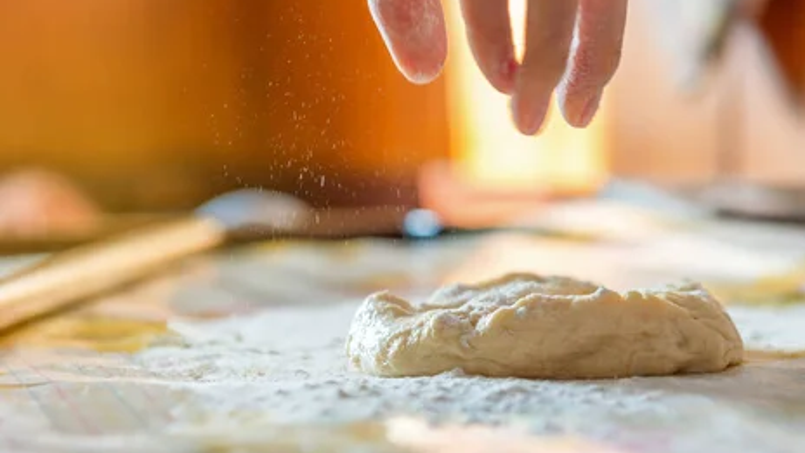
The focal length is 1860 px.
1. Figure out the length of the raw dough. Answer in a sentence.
At full length, the raw dough measures close to 13.5 cm.
